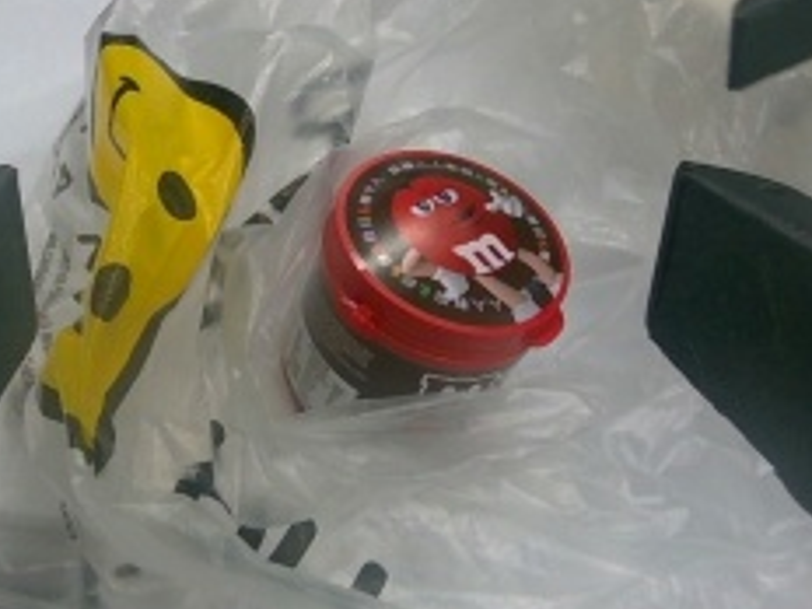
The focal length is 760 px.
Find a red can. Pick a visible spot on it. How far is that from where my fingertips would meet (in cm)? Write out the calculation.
Where the fingertips would meet: at (361, 241), depth ≈ 11.2 cm
Red can: at (435, 288), depth ≈ 18.9 cm
Forward = object depth − fingertip depth = 18.9 − 11.2 = 7.7 cm
Right of the fingertips ≈ 2.5 cm
Down from the fingertips ≈ 1.3 cm
Straight-line distance = √(forward² + right² + down²) = √(7.7² + 2.5² + 1.3²) = 8.2 cm
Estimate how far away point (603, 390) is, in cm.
19.2
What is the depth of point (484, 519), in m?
0.18
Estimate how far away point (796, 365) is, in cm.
7.1
